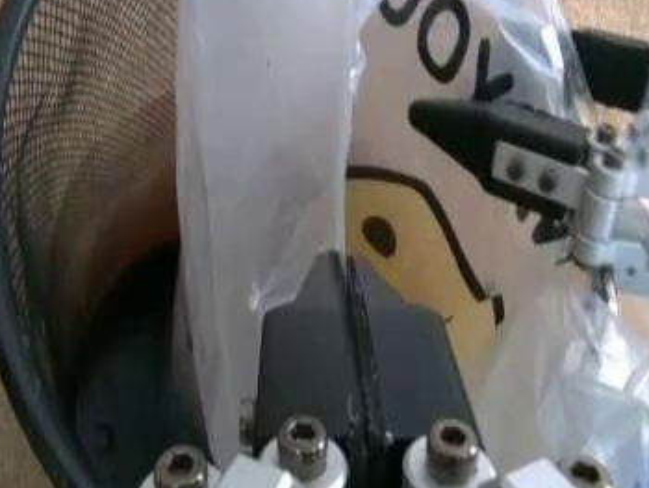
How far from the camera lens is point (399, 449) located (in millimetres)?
94

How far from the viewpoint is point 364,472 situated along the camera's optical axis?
96mm

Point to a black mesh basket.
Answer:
[47,212]

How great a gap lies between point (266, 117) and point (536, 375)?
0.421 feet

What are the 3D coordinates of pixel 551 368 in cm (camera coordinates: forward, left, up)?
(22.4, -8.3, -3.4)

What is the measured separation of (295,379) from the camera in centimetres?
10.4

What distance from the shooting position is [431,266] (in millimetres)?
270

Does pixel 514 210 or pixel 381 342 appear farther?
pixel 514 210

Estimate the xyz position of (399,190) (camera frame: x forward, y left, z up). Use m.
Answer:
(0.268, -0.032, 0.017)

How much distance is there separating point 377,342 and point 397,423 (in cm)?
1.7

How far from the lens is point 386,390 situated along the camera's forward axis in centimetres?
10.1

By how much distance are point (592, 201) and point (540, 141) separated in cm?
2.3

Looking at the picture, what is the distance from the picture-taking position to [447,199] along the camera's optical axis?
0.26 meters

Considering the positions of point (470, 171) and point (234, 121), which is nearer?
point (234, 121)

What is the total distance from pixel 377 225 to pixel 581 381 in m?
0.10

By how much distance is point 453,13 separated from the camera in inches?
9.69

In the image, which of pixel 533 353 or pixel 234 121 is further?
pixel 533 353

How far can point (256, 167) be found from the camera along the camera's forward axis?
16.6cm
